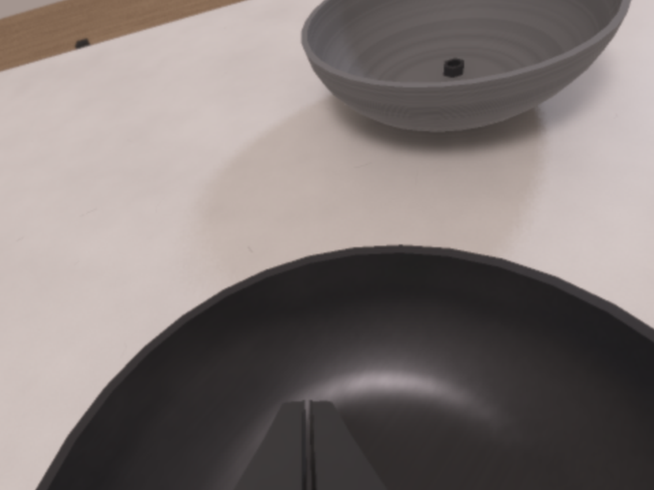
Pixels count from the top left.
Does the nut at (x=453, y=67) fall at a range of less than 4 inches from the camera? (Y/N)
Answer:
N.
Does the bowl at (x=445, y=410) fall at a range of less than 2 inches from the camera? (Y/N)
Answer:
N.
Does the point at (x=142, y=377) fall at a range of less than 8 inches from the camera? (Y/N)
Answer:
Y.
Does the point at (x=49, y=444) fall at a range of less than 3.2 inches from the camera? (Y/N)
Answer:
N.
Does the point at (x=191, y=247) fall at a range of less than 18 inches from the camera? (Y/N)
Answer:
Y.
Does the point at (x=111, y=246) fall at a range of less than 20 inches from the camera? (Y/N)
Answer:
Y.
